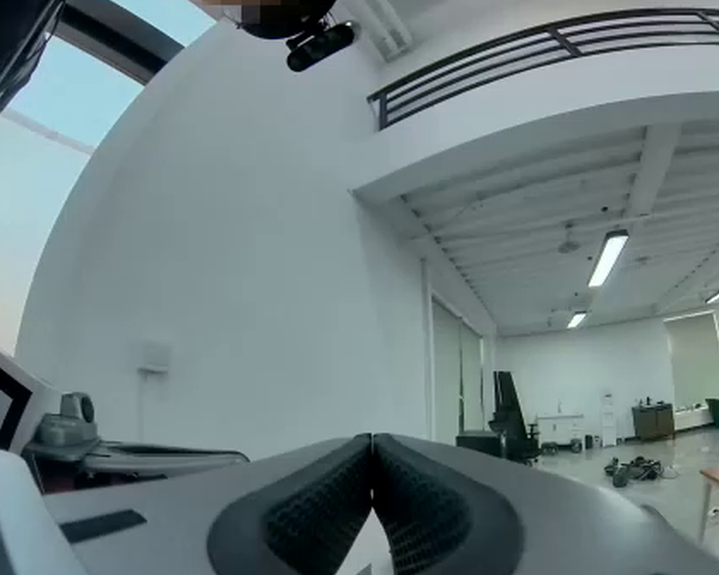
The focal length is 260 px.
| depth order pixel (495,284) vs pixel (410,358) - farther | pixel (495,284) |
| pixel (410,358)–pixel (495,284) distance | 2.25 m |
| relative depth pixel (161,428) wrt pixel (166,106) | -0.16 m |
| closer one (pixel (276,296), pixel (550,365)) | pixel (276,296) |
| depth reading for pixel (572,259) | 2.54 m |
